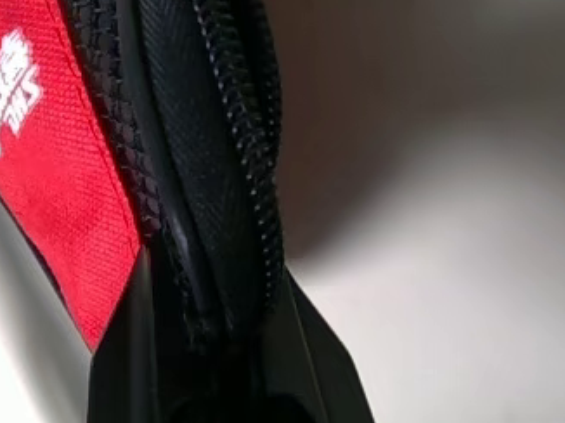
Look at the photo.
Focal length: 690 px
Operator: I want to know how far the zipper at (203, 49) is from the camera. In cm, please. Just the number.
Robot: 8.8
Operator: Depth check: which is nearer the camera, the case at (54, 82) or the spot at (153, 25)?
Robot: spot at (153, 25)
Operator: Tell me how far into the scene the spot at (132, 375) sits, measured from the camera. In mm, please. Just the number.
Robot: 83
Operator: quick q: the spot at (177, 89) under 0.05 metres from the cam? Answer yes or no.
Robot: no
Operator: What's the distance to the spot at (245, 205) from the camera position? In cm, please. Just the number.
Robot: 9.1
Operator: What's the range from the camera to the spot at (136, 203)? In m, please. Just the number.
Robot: 0.107
